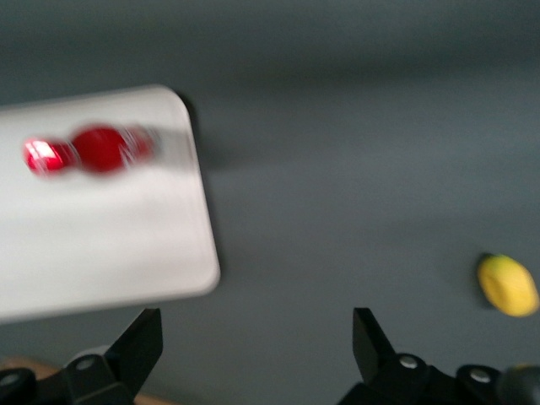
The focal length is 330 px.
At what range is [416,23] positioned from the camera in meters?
0.381

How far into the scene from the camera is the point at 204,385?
48.2cm

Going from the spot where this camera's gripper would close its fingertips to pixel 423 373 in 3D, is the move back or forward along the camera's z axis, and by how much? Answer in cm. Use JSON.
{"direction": "back", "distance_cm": 6.5}

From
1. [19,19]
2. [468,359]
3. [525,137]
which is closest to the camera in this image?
[19,19]

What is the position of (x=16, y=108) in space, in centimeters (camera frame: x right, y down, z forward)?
(-31.0, -11.4, 38.7)

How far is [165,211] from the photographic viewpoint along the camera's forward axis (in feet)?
1.378

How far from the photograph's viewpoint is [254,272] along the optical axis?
44.4cm

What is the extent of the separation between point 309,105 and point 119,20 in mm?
240

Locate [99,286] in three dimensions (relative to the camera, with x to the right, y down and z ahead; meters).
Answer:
(-0.238, 0.114, 0.440)

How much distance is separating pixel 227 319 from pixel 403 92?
38.1 centimetres

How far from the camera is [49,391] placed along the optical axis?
3.74 inches

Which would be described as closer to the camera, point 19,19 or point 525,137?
point 19,19

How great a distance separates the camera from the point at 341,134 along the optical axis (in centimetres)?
40.6

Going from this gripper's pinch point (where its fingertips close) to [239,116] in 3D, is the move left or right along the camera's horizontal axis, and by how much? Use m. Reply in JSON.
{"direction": "left", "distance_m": 0.033}

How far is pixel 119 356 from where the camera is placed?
4.18 inches

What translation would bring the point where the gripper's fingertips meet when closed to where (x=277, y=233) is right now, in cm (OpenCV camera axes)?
(1.4, -1.3, 27.7)

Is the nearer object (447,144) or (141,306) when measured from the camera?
(447,144)

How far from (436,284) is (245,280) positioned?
26.9cm

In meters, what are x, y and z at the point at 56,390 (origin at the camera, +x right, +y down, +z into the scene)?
(-0.062, 0.053, 0.092)

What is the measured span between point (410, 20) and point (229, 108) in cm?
23.7

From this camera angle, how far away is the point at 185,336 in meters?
0.463

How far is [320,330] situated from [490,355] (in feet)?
0.866

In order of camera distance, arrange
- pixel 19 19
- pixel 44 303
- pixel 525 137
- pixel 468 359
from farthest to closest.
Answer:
pixel 468 359
pixel 44 303
pixel 525 137
pixel 19 19

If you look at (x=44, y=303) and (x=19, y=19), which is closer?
(x=19, y=19)

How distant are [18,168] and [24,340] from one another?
0.809ft

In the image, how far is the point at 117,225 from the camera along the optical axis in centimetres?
42.2

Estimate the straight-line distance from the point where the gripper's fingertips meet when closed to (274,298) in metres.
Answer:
0.309
